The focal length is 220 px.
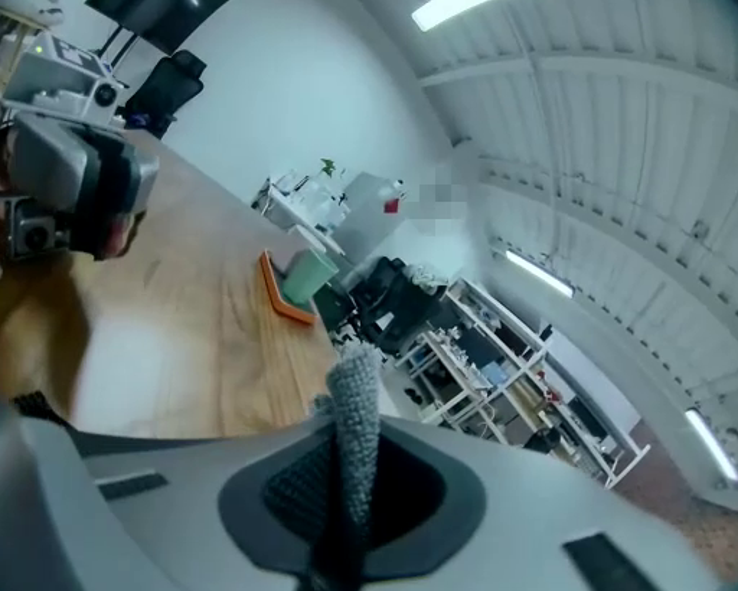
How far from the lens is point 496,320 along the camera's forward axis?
361.5 centimetres

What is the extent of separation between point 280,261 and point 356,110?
233.0 centimetres

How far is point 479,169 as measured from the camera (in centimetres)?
274.4

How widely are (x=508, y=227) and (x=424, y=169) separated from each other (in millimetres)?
1708

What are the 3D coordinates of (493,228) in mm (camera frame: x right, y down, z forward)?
(2188, -1183, 3490)

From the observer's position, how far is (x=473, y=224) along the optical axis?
3299mm

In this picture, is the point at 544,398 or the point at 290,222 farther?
the point at 544,398

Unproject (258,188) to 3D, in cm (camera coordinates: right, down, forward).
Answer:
(-109.4, -108.9, 192.5)

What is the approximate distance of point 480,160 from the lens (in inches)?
100.56

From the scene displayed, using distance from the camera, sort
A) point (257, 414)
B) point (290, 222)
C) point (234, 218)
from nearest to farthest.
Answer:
point (257, 414) < point (234, 218) < point (290, 222)

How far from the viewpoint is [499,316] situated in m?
3.529

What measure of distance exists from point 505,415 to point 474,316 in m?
1.599

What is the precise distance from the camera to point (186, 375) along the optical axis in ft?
0.469

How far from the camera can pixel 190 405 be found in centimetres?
12.9

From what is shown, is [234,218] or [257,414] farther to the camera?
[234,218]

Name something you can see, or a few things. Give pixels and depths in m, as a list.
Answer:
- cloth (358,411): 0.084 m

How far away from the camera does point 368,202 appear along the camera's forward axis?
2.073 m

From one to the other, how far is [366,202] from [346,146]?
675 millimetres
